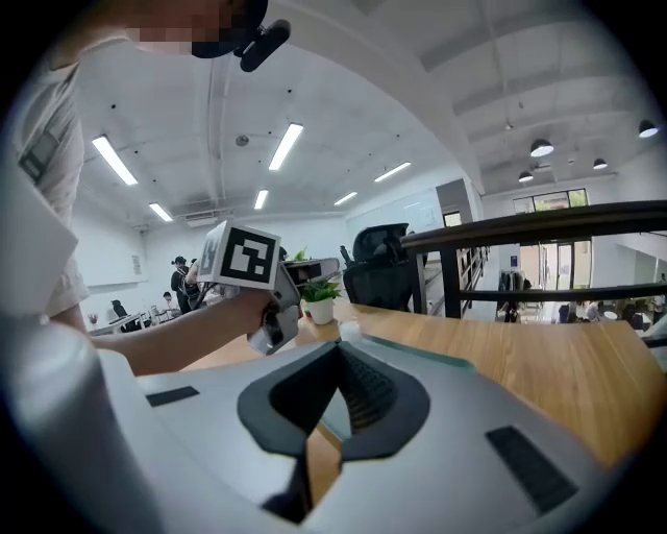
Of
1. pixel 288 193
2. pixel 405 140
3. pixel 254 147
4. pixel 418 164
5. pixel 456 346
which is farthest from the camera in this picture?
pixel 288 193

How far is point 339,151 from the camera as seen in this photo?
3733 millimetres

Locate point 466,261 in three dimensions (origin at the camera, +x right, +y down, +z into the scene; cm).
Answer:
(130.0, -5.3, 131.7)

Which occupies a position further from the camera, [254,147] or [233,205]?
[233,205]

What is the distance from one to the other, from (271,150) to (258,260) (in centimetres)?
418.9

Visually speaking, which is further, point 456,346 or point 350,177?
point 350,177

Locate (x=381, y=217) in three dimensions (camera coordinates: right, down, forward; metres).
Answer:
(1.742, -1.893, 5.784)

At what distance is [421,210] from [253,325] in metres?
5.62

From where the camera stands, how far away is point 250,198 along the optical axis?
4.68m

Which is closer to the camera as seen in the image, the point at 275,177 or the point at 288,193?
the point at 275,177

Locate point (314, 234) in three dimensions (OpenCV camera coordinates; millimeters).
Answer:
(-901, -1299, 6182)

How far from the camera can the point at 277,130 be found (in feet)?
8.15

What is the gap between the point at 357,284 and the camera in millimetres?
736

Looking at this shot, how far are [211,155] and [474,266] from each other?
4.69m

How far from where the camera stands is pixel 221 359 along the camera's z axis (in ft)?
1.41

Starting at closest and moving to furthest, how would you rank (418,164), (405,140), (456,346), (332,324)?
(456,346) < (332,324) < (405,140) < (418,164)

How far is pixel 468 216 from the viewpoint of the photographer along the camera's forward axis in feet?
12.02

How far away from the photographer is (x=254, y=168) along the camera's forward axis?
3463 millimetres

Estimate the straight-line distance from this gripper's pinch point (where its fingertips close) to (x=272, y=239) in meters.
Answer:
0.13

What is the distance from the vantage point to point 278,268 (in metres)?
0.18

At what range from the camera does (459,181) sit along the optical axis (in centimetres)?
352.2

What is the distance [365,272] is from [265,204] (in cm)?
560.2

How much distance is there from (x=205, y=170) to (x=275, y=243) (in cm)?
421.6

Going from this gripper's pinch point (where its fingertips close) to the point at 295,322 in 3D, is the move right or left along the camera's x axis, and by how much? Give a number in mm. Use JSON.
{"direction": "left", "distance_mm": 52}

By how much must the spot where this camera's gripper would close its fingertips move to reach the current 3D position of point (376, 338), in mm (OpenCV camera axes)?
(115, 141, 289)

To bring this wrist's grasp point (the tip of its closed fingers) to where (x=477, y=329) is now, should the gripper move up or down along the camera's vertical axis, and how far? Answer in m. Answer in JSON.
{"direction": "down", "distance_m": 0.109}

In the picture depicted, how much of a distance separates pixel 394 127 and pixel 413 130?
22.03 inches
